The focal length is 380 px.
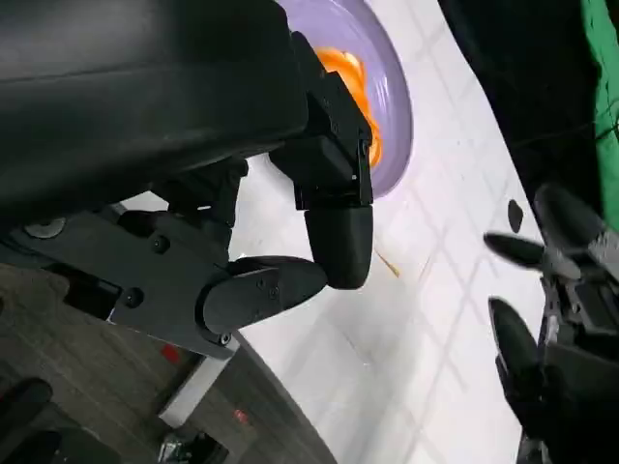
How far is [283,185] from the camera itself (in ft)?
0.985

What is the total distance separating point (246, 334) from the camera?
271 millimetres

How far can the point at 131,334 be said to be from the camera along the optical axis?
0.951 meters

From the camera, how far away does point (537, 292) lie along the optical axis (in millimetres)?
649

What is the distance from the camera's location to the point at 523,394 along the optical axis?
0.208m

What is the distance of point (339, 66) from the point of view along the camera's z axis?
300 mm

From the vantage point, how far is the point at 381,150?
0.364 metres
